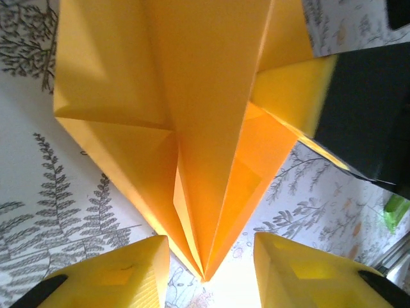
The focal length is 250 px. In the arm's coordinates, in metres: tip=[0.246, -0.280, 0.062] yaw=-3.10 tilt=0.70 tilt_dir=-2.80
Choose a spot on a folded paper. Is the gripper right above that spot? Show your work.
Folded paper: pixel (211, 128)
Where the gripper would land: (168, 213)
Gap right in the image ≈ 0.007 m
Gap up in the image ≈ 0.043 m
Image right, in the arm's axes = (cos(yaw), sin(yaw)) = (cos(-3.10), sin(-3.10)) = (-0.999, -0.042)
Image up, in the arm's axes = (-sin(yaw), cos(yaw)) = (0.042, -0.999)
Move = gap right * image right + gap up * image up = 0.007 * (-0.999, -0.042) + 0.043 * (0.042, -0.999) = (-0.005, -0.043) m
Target = tip + move = (0.246, -0.280) + (-0.005, -0.043) = (0.241, -0.323) m
Length of the move = sqrt((-0.005)^2 + (-0.043)^2) = 0.043 m
Lined up (within 0.02 m)? 0.043 >= 0.02, so no
